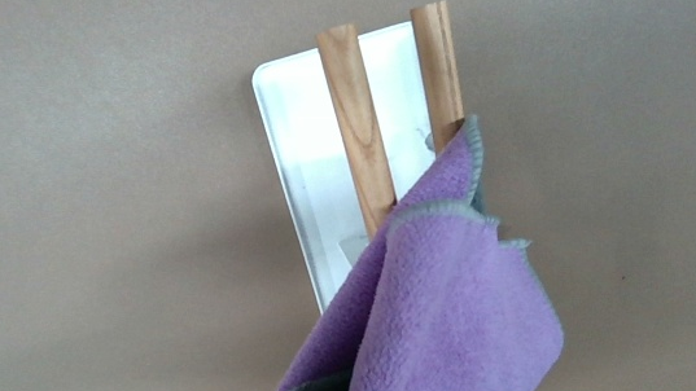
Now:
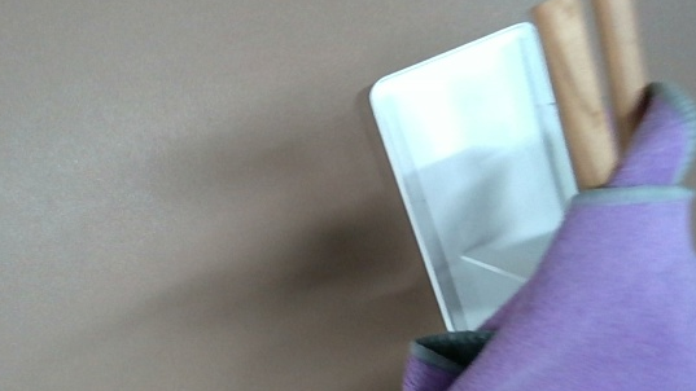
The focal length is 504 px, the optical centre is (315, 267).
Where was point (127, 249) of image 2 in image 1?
[16, 207]
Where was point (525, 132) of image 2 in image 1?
[410, 132]
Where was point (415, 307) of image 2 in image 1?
[290, 288]
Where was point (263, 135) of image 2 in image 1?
[146, 112]
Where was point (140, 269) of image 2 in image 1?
[28, 227]
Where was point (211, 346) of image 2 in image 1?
[95, 303]
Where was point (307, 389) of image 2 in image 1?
[184, 351]
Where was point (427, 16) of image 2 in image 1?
[315, 5]
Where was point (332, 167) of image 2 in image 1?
[213, 149]
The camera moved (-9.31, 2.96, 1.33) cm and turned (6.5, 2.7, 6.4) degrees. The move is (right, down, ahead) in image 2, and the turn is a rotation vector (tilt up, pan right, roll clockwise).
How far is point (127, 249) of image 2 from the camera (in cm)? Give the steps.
In image 1: (16, 207)
Lens distortion: small
With the camera's turn undone = (16, 207) rotated by (-6.5, -2.7, -6.4) degrees = (-18, 299)
Disparity in x = -18 - 127 = -145 px
Pixels from centre = -18 - 315 = -333 px
Depth = (focal length · move right - pixels from centre · move ahead) / disparity = (504 · (-9.31) - (-333) · 1.33) / (-145) = (-4692.24 - (-442.89)) / (-145) = -4249.35 / (-145) = 29.3 cm
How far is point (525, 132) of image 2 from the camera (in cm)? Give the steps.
In image 1: (410, 132)
Lens distortion: small
With the camera's turn undone = (410, 132) rotated by (-6.5, -2.7, -6.4) degrees = (372, 184)
Disparity in x = 372 - 525 = -153 px
Pixels from centre = 372 - 315 = 57 px
Depth = (focal length · move right - pixels from centre · move ahead) / disparity = (504 · (-9.31) - 57 · 1.33) / (-153) = (-4692.24 - 75.81) / (-153) = -4768.05 / (-153) = 31.2 cm
